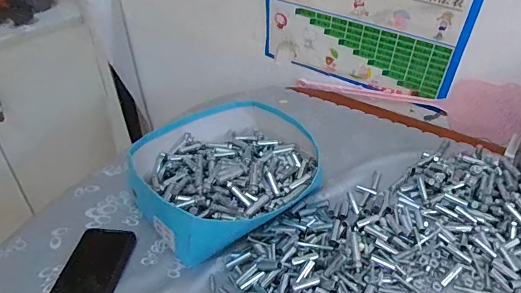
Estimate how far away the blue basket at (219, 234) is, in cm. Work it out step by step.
Opposite edges: (143, 218), (298, 121)
Physical size ≈ 31.3 cm
Size in pixels = √((298 - 143)² + (218 - 121)²) = 183 px
Focal length ≈ 390 px
Depth = focal length · physical size / size in pixels = 390 · 31.3 / 183 = 66.7 cm
